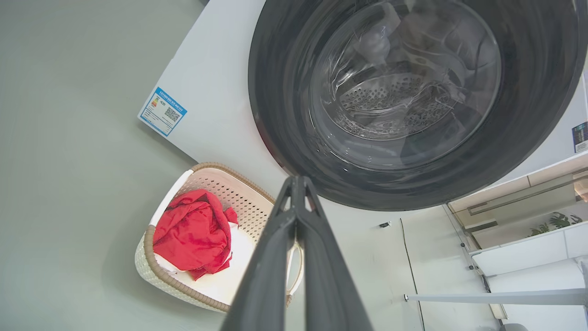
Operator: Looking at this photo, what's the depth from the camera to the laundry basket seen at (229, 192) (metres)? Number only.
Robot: 0.509
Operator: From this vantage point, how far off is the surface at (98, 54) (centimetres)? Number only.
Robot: 51.4
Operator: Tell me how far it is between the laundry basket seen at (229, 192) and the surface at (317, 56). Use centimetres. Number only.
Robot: 33.2
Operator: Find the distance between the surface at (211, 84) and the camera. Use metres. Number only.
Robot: 0.406
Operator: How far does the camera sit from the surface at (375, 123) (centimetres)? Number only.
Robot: 44.6
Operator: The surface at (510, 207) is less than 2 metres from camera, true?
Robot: no
